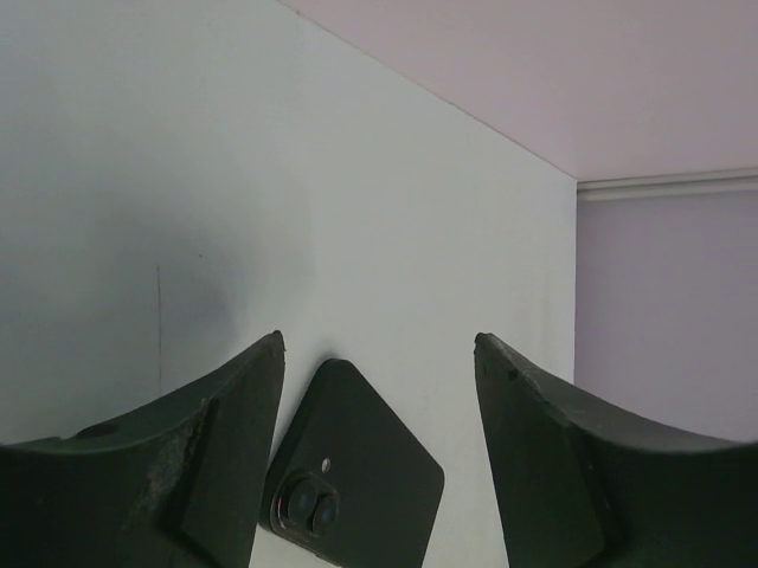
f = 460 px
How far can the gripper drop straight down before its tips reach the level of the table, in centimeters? About 3.7 centimeters
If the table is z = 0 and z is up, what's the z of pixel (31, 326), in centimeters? About 0.0 centimeters
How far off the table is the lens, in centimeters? About 11.7 centimeters
